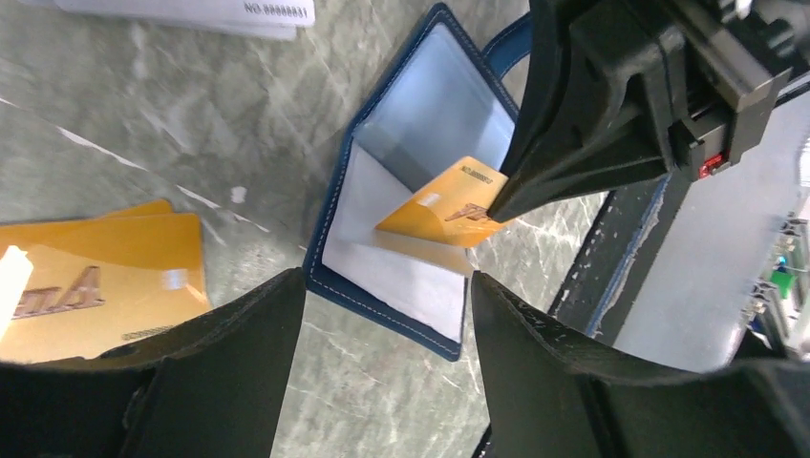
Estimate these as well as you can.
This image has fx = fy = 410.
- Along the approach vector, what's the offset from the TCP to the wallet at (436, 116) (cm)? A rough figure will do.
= 11
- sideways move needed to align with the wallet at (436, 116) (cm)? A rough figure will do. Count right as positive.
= 2
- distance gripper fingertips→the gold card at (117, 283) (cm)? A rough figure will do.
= 10
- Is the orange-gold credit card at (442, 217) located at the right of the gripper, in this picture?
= Yes
